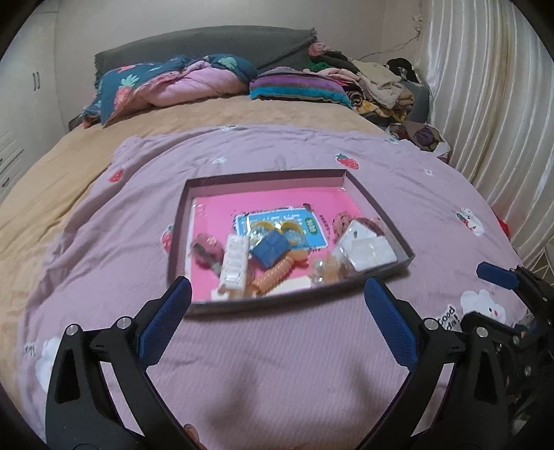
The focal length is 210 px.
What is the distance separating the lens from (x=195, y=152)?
473 millimetres

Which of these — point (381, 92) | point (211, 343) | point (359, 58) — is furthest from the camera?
point (359, 58)

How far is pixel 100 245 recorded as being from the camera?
25.5 centimetres

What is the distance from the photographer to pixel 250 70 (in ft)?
3.487

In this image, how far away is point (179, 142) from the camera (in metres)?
0.522

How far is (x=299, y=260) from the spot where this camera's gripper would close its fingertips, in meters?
0.134

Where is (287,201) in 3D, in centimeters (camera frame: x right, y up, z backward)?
(1.9, 3.3, -36.6)

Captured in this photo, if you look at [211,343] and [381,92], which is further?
[381,92]

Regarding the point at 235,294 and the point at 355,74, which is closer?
the point at 235,294

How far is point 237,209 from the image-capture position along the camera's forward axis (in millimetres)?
342

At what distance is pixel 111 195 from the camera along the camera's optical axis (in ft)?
1.099

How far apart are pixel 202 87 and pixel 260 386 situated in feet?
4.295

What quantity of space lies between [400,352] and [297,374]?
14.7cm

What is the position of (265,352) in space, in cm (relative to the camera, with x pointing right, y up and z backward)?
(-1.2, -13.2, -18.6)

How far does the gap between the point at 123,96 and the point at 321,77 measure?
1160mm

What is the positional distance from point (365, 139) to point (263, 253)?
0.613 meters

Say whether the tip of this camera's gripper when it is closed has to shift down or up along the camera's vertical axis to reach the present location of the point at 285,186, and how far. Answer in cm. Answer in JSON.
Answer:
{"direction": "up", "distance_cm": 9.8}

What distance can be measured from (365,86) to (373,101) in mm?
144

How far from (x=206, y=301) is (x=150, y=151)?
45.0cm

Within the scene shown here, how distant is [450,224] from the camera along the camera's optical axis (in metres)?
0.350

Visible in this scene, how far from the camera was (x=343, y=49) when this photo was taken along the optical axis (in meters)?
1.591

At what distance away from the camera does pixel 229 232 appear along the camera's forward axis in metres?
0.303

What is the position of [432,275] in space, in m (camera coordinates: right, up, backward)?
(0.242, -0.084, -0.258)

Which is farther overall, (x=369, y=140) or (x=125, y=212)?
(x=369, y=140)

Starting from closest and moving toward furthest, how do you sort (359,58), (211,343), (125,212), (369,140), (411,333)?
(411,333)
(211,343)
(125,212)
(369,140)
(359,58)

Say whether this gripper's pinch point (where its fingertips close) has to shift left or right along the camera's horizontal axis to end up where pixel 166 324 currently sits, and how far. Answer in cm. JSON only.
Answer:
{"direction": "left", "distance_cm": 4.8}

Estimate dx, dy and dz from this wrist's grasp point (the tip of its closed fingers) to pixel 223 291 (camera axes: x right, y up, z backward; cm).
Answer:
(-5.2, -3.5, -6.8)
